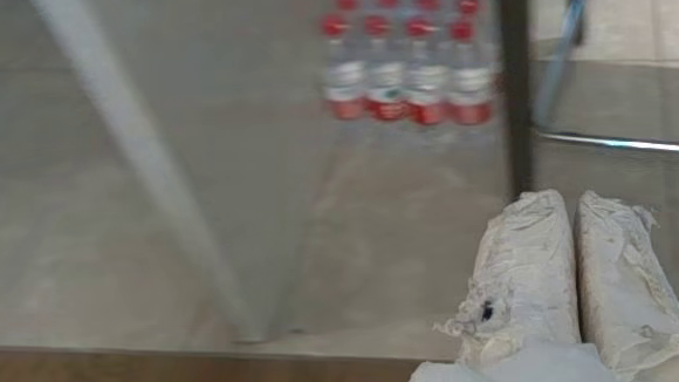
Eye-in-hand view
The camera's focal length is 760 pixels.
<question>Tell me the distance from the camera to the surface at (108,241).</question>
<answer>119.7 centimetres</answer>
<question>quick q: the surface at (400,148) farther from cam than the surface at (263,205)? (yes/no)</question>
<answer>yes</answer>
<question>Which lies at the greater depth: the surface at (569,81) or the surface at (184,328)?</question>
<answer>the surface at (569,81)</answer>
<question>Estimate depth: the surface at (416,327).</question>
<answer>94.6 centimetres</answer>
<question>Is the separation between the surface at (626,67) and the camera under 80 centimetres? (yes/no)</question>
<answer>no</answer>
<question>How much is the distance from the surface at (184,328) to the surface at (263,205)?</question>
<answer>20.5 centimetres</answer>
